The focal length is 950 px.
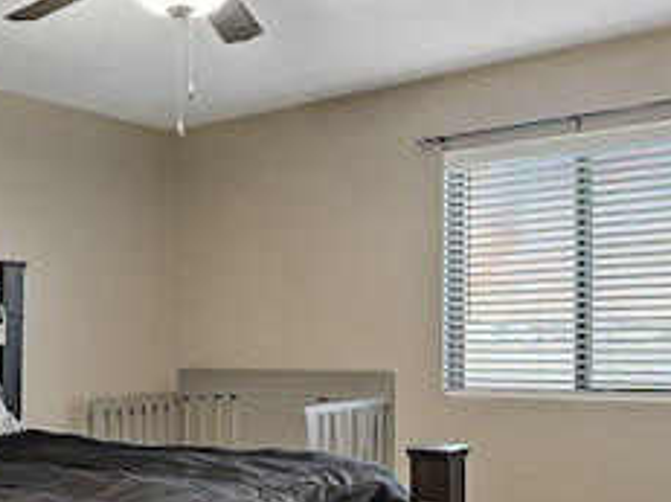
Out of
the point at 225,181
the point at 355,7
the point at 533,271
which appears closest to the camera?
the point at 355,7

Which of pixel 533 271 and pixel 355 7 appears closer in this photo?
pixel 355 7

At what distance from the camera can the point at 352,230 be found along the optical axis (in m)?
4.89

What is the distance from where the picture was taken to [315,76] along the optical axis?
4562 mm

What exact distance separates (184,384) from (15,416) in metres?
1.40

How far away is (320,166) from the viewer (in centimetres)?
500

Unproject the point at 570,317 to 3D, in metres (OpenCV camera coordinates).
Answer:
(1.00, 0.31, 4.44)

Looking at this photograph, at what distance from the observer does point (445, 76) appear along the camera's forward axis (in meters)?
4.67

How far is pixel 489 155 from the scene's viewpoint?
4.56 meters

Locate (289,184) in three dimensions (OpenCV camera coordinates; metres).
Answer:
(-0.26, -0.34, 5.09)

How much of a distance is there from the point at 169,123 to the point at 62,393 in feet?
5.45

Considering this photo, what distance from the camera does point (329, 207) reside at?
196 inches

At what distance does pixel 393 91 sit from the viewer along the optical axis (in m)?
4.81

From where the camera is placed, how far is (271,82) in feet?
15.2

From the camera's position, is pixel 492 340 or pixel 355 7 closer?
pixel 355 7

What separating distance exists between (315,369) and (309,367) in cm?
4

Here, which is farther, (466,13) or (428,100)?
(428,100)

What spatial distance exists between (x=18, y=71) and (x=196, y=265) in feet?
5.35

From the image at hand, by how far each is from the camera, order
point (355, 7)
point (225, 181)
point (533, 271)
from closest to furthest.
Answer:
1. point (355, 7)
2. point (533, 271)
3. point (225, 181)

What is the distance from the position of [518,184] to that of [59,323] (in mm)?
2289

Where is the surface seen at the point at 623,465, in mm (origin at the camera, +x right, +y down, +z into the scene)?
(1164, 908, 4198)

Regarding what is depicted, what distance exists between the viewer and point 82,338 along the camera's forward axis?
4.80m

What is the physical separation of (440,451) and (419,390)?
161cm
